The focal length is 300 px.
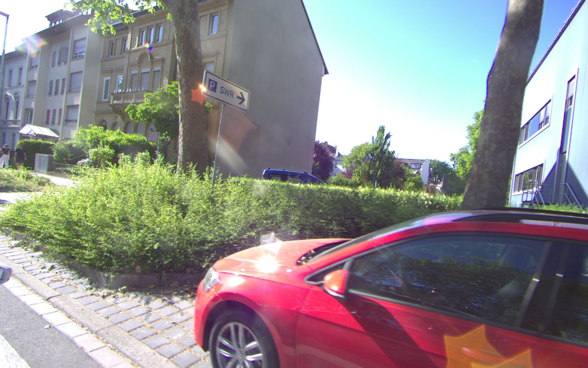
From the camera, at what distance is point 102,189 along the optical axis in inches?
227

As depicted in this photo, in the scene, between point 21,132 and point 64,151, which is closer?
point 64,151

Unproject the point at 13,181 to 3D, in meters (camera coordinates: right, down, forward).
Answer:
(-10.64, -0.40, 11.39)

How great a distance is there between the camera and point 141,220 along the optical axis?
15.6ft

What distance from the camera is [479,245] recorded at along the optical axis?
5.11ft

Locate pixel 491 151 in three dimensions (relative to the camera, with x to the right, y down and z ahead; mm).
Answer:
(2622, -528, 4032)

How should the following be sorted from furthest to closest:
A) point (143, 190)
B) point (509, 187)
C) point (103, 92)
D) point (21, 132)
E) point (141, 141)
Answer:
1. point (21, 132)
2. point (103, 92)
3. point (141, 141)
4. point (143, 190)
5. point (509, 187)

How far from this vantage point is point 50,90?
3050 cm

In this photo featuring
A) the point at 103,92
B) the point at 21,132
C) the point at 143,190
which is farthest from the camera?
the point at 21,132

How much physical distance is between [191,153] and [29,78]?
37.2 m

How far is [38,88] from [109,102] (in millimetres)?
12256

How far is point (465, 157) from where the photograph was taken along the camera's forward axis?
145 feet

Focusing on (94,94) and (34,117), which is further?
(34,117)

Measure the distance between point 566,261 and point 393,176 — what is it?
4311 centimetres

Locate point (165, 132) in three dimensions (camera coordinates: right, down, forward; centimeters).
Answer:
(-705, -314, 1644)

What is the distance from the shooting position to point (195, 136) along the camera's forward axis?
22.8 feet

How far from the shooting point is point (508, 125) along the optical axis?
13.0 ft

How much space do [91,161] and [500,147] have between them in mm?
24644

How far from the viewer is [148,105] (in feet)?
56.3

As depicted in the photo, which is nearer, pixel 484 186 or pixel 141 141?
pixel 484 186

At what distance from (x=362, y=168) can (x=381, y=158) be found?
9.48ft

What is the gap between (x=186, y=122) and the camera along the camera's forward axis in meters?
6.87

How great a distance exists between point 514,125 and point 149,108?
1719 cm
